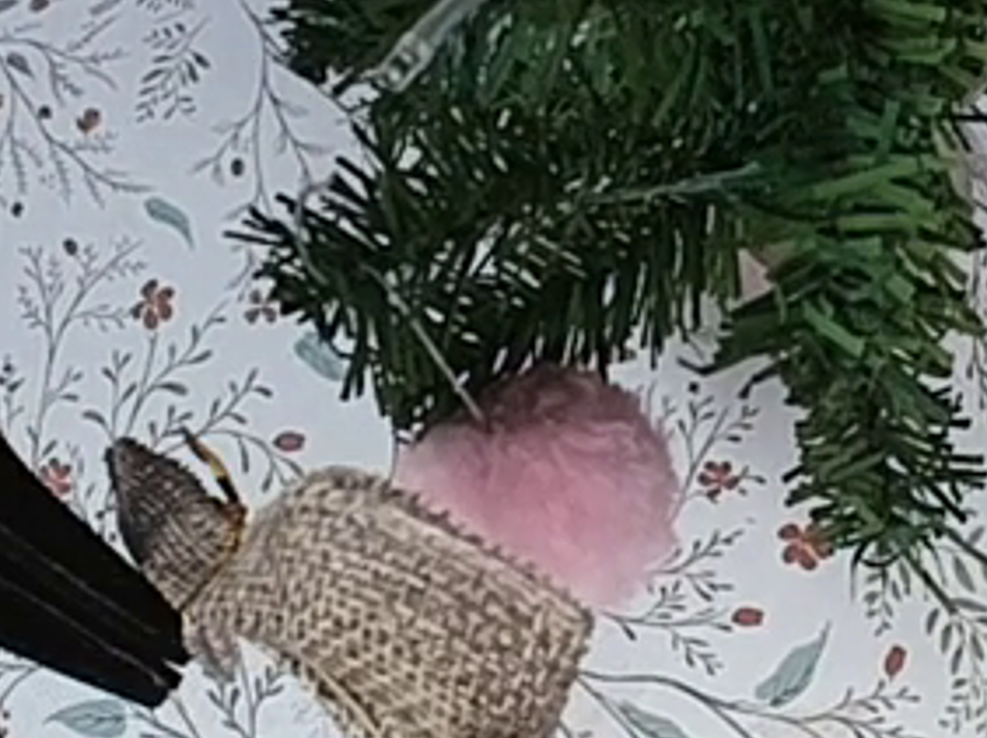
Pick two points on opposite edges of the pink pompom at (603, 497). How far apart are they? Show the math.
True span ~ 4.9 cm
Edges: (475, 413), (674, 543)
Span in the image = sqrt((674 - 475)**2 + (543 - 413)**2) = 238 px
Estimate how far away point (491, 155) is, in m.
0.223
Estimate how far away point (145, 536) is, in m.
0.141
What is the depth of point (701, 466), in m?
0.377
